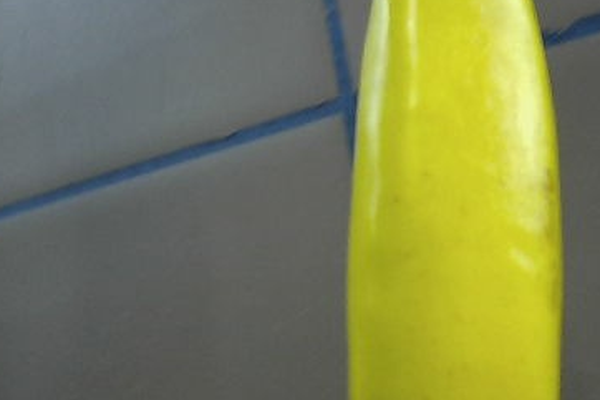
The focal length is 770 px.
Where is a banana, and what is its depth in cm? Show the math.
Position in the image: (453, 226)
Edges: (352, 214), (559, 214)
Size in pixels = 559 − 352 = 207 px
Real size ≈ 3.7 cm
Depth = focal length × real size / size in pixels = 770 × 3.7 / 207 = 13.8 cm
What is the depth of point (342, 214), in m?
0.445
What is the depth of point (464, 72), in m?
0.134
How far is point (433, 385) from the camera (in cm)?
12.4
